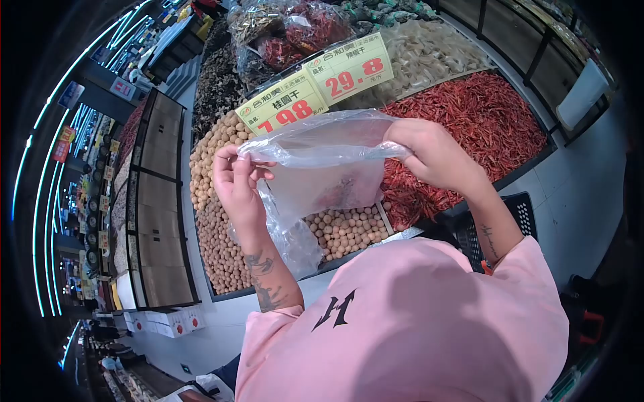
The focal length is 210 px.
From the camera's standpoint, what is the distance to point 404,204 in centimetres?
55.6

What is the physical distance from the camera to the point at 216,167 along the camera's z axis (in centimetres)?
24.2

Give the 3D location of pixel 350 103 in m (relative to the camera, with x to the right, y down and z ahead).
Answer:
(0.078, -0.313, 0.631)

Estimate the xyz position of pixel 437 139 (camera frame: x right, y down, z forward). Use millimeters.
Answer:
(127, -67, 206)

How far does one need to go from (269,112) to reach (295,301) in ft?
1.49

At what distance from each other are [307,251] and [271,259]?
26.7 cm

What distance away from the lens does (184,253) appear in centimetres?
211.1

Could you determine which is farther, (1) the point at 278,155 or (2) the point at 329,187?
(2) the point at 329,187

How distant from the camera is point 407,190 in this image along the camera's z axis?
1.834 feet

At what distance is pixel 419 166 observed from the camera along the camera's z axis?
0.747 feet

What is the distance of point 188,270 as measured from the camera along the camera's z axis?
6.695 ft

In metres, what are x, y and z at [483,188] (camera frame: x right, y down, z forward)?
(0.207, -0.012, 0.214)

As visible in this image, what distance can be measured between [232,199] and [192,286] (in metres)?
2.57

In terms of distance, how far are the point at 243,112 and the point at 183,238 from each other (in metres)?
2.55

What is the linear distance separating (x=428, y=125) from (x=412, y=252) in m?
0.25

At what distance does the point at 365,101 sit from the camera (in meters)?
0.62

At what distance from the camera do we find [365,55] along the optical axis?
41.2cm

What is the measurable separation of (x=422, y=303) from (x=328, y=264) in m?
0.42

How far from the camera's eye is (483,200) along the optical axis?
0.22 metres
